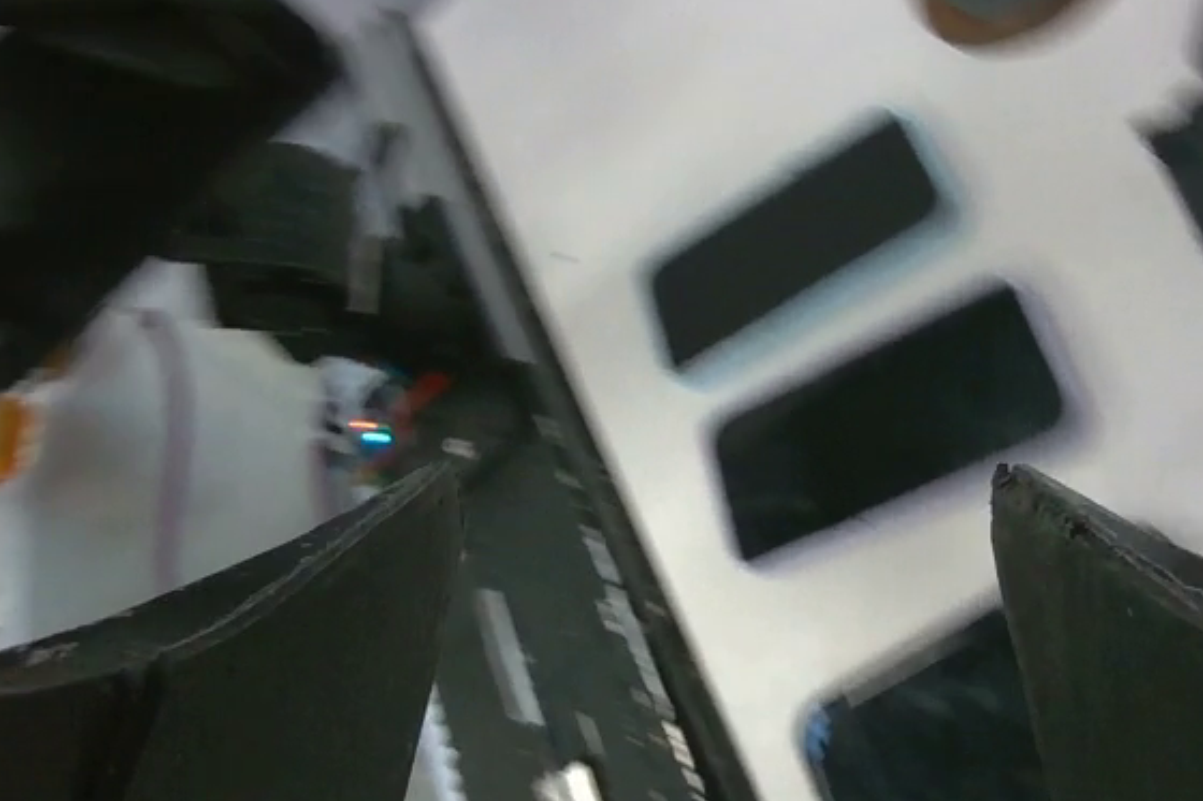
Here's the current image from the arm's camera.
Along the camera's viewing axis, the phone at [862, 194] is 0.407 metres out.
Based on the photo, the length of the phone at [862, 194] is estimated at 0.140 metres.
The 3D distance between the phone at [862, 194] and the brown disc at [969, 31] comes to 0.089 metres.
